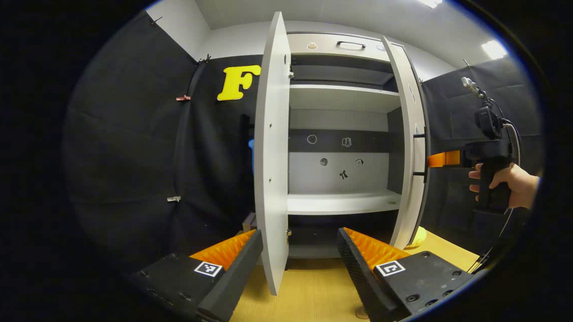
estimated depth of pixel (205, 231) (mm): 934
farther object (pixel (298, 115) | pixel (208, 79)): pixel (208, 79)
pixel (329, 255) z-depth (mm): 451
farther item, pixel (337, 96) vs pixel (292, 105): pixel (292, 105)
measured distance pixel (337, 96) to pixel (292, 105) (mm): 215
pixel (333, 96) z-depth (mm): 546
